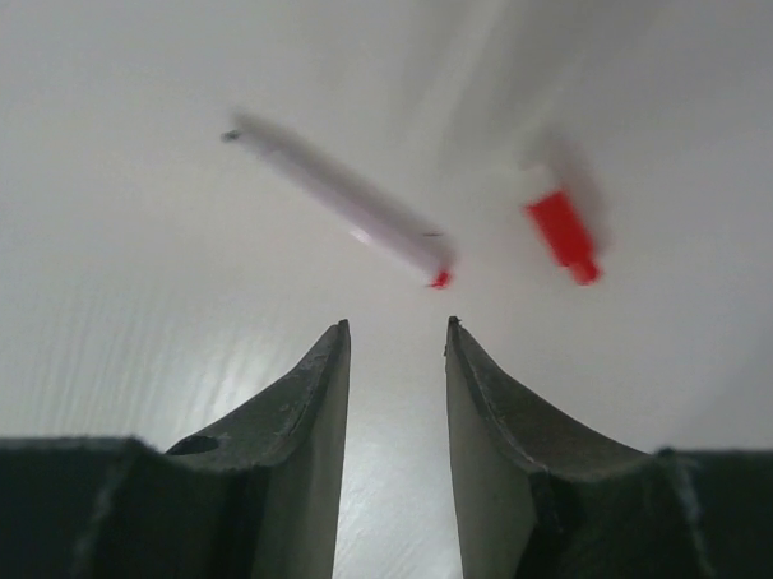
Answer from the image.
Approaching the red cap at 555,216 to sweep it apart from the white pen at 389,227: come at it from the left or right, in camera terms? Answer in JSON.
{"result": "left"}
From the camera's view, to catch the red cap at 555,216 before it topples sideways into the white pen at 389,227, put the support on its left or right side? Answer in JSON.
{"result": "left"}
